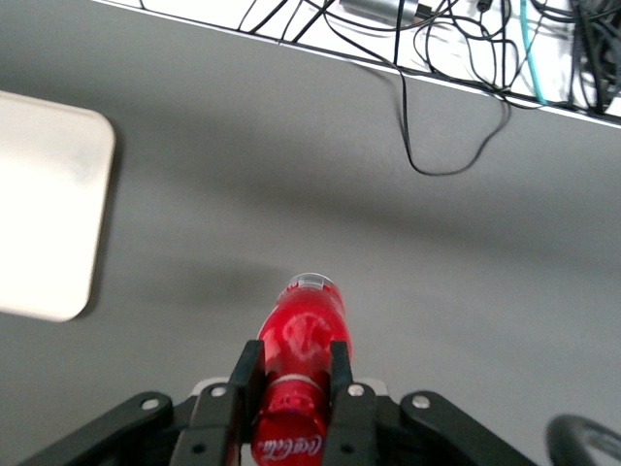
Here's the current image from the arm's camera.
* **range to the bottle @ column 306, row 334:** 15.5 centimetres
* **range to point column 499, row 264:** 49.8 centimetres
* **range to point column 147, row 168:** 47.2 centimetres
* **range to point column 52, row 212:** 47.2 centimetres
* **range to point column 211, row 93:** 46.8 centimetres
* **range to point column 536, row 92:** 48.2 centimetres
